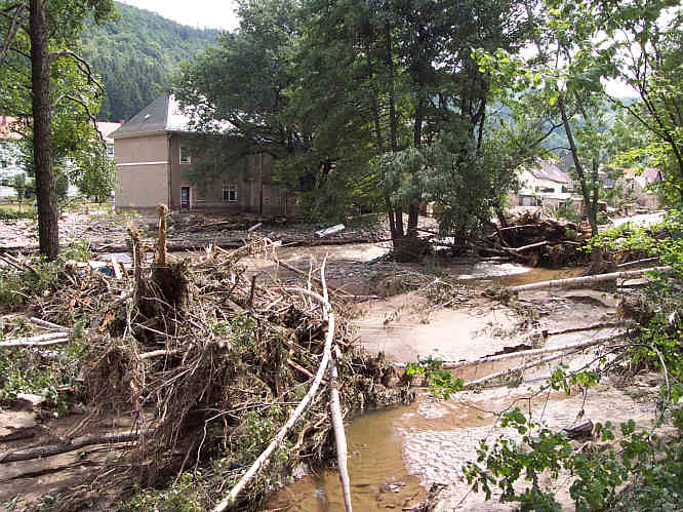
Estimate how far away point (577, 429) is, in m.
4.816
